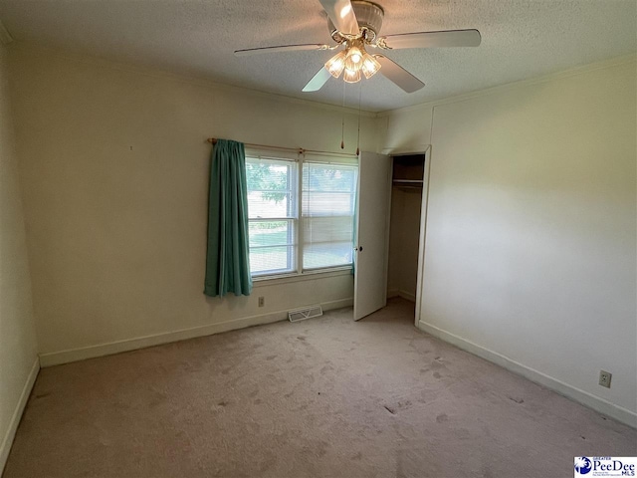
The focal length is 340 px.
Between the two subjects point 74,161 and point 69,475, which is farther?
point 74,161

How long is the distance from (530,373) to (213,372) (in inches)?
106

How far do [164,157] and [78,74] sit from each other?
33.4 inches

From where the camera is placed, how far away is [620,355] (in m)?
2.39

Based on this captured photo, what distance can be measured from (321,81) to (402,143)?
2.12 meters

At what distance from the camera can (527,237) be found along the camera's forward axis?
113 inches

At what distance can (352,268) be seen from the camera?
14.7 feet

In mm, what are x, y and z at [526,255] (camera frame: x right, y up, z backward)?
(1763, -140, -2877)

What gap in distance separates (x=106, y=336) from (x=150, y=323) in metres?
0.36

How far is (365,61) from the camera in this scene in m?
1.78

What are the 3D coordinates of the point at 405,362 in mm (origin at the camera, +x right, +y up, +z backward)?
(795, -1131, -3090)

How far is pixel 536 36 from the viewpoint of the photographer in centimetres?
203

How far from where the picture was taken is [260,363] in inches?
118

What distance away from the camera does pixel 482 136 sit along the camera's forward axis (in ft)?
10.4

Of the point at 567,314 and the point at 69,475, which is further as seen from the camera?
the point at 567,314

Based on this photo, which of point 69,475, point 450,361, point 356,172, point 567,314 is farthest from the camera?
point 356,172

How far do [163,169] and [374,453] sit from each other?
2.79 metres

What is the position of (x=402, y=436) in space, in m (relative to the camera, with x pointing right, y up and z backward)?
(0.54, -1.26, -2.17)

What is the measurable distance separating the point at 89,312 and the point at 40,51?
2066 mm

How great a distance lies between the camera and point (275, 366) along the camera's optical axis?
296cm

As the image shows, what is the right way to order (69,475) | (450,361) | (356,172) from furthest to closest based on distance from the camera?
(356,172)
(450,361)
(69,475)

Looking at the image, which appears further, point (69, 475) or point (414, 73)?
point (414, 73)

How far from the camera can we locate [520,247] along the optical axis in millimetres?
2918
